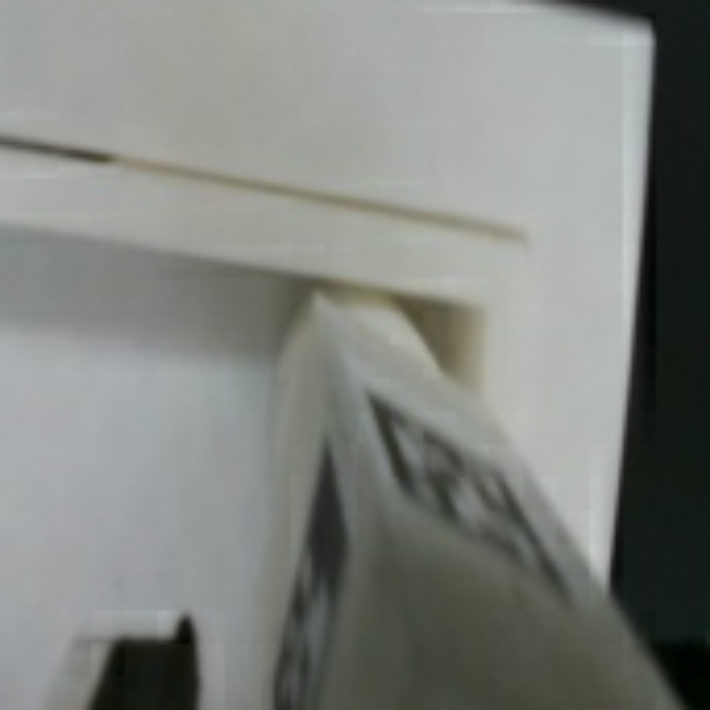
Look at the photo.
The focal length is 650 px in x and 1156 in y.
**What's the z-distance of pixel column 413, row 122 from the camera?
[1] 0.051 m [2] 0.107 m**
[2]

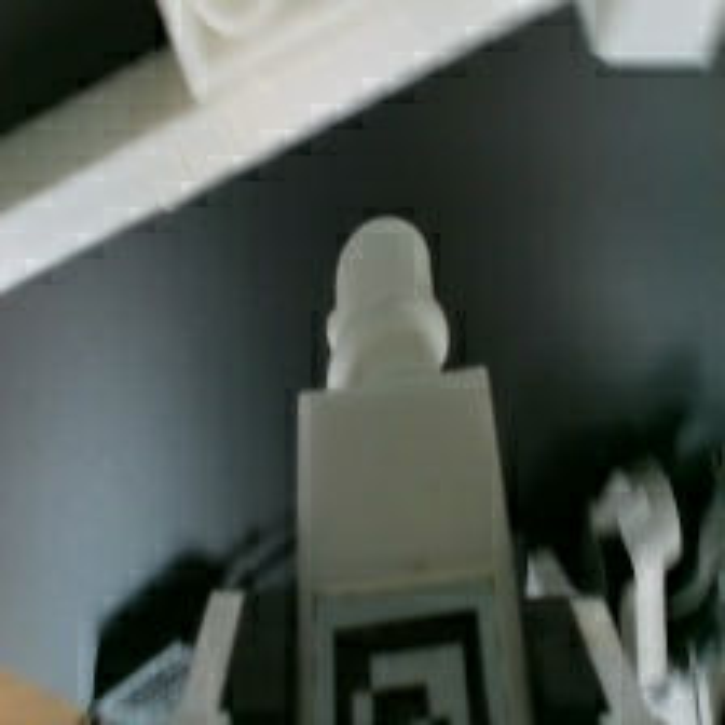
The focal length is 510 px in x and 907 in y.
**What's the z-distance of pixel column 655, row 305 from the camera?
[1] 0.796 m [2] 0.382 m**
[2]

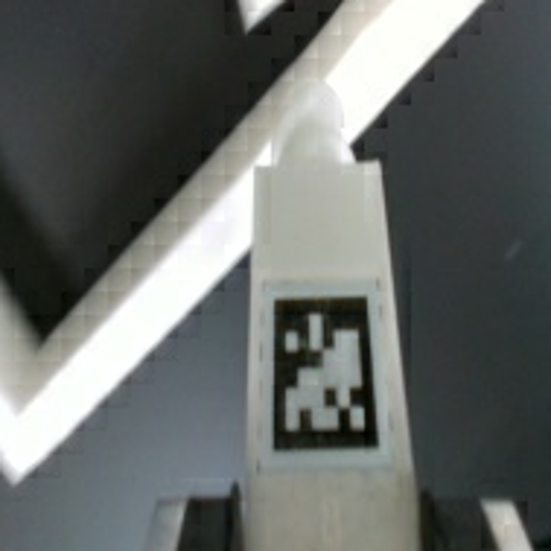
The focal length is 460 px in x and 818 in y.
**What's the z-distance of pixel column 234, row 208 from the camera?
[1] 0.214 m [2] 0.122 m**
[1]

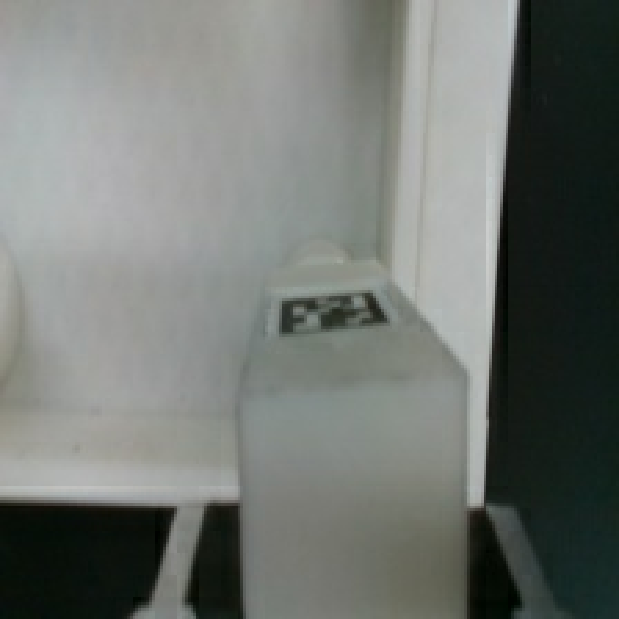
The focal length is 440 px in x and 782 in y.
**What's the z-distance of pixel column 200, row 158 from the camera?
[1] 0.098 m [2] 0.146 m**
[2]

